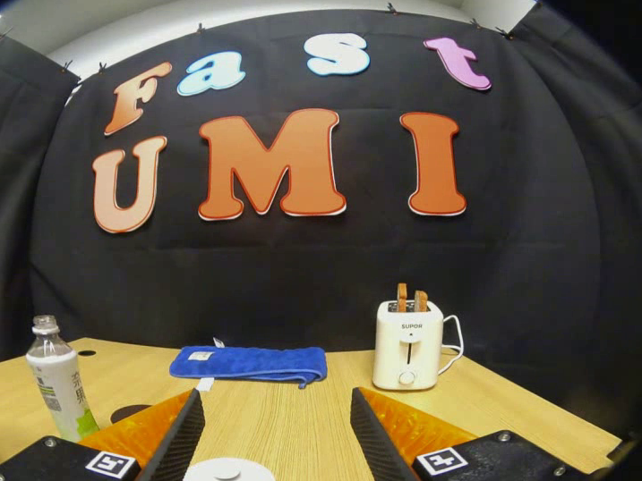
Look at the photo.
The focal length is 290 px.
(1) what is distance of the spot at (53,339) to the camera
Solution: 155 millimeters
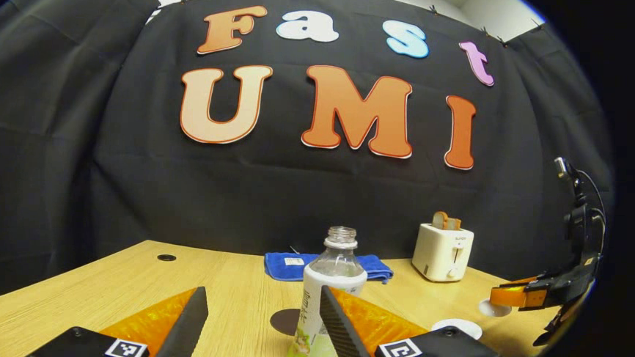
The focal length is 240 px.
(2) what is distance of the coaster at (287,321) to the camera
Solution: 304 millimeters
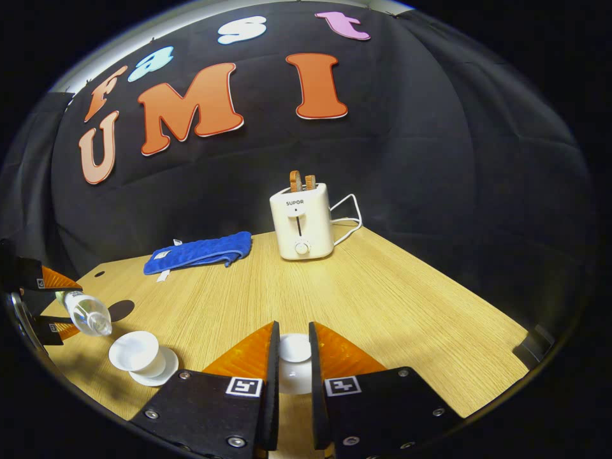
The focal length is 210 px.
(3) what is distance of the cream toaster at (302,220) to the camera
Solution: 415 millimeters
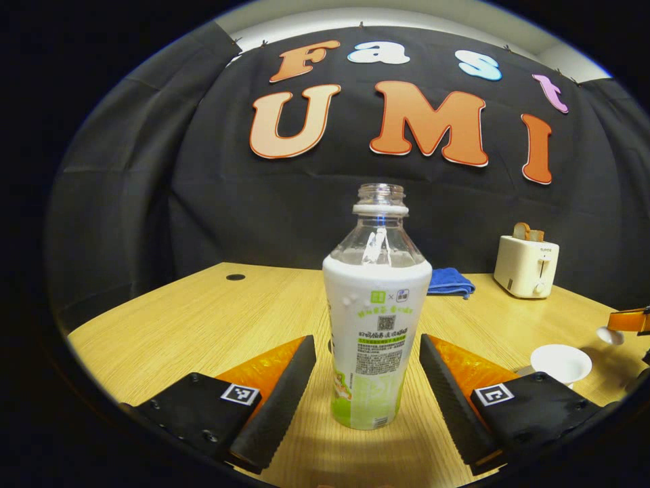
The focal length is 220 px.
(4) what is distance of the spot at (467,144) to the camera
Solution: 468 millimeters
